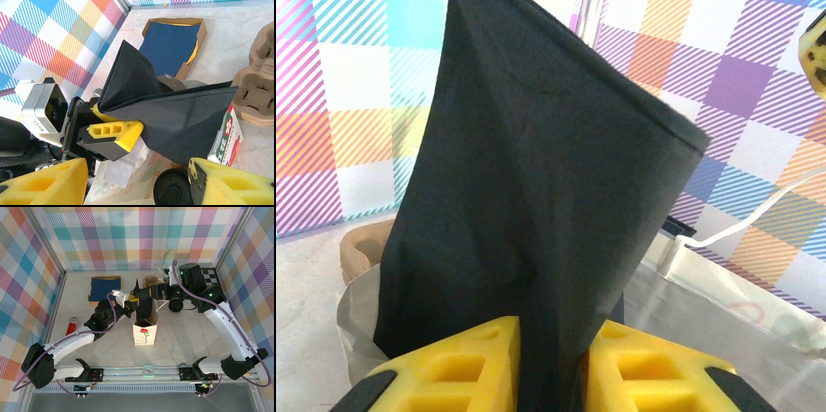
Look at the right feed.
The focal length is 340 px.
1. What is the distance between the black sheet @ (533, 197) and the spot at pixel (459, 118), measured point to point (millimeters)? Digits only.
35
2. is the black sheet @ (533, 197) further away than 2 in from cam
yes
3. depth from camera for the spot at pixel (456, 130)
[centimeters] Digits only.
9.6
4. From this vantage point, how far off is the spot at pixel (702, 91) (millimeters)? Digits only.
633
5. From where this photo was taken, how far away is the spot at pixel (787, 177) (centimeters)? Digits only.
58.0
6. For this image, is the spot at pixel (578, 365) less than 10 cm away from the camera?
yes
